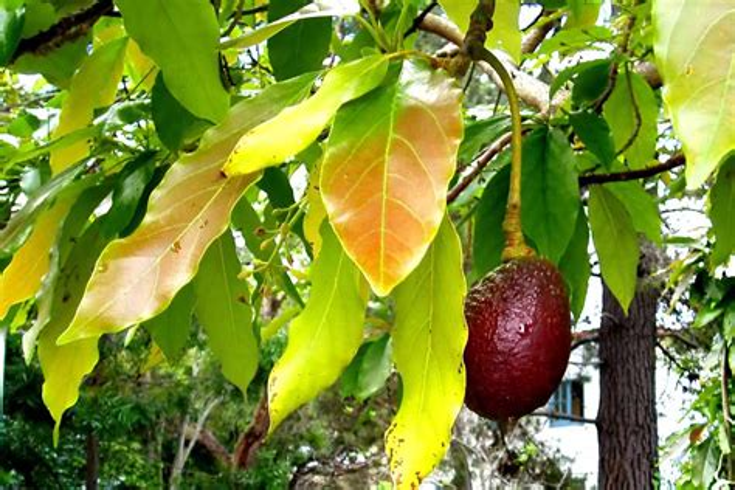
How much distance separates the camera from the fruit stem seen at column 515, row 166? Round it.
0.96 m
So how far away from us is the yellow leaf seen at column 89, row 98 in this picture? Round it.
1.35 m
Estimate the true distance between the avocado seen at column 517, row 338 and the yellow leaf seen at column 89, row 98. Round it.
0.59 m
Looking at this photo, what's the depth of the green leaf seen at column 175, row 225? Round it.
0.89 m
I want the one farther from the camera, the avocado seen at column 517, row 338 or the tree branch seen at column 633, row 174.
The tree branch
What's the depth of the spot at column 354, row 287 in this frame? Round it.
0.94 m
